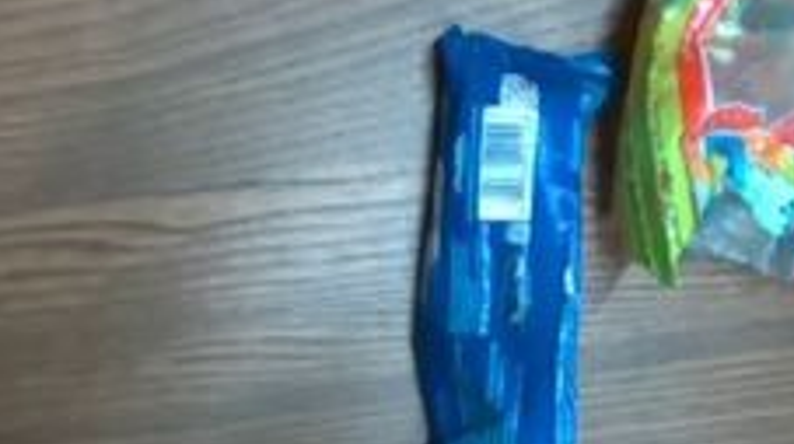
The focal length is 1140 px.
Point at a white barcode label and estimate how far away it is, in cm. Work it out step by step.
Pixel: (505, 120)
Opposite edges: (502, 223), (510, 108)
Apparent size = sqrt((510 - 502)^2 + (223 - 108)^2) = 115 px
Actual size ≈ 3.7 cm
Depth = focal length * actual size / apparent size = 1140 * 3.7 / 115 = 36.7 cm
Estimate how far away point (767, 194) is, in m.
0.376
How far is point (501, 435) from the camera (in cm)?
35.0
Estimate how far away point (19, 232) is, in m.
0.381
